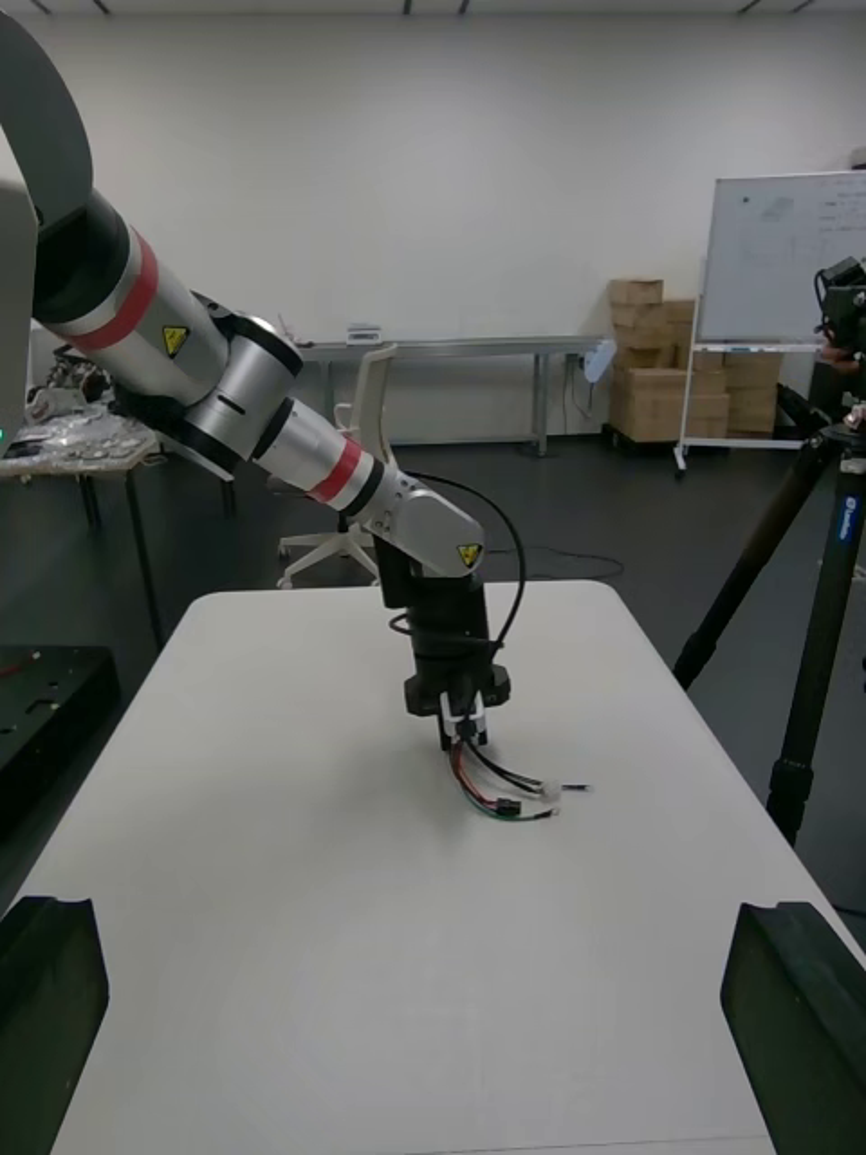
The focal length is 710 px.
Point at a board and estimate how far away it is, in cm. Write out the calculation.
Pixel: (765, 255)
Edges: (782, 177), (782, 341)
Size in the image = 341 − 177 = 164 px
Actual size ≈ 90.7 cm
Distance = focal length × actual size / size in the image = 710 × 90.7 / 164 = 392.7 cm
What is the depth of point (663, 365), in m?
4.70
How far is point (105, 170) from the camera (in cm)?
420.7
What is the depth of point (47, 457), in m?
2.48
